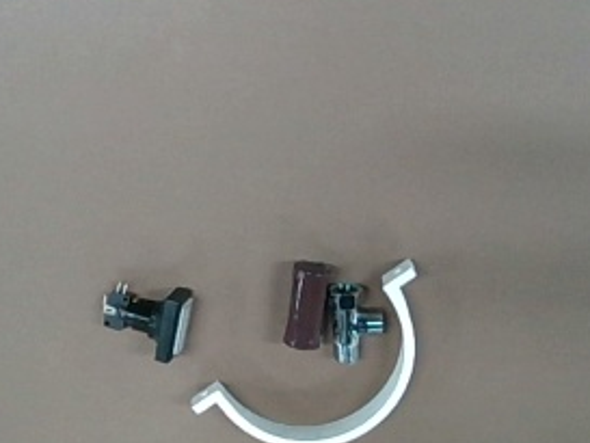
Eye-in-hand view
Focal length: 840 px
Estimate the distance between the camera and the white C-shaped clip at [355, 428]. A rough figure will do.
65 cm.
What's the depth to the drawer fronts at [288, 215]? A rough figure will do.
Can't see any drawer fronts.
Check whether the distance from the camera to the point at [63, 282] is below 120 cm. (yes/no)
Yes.
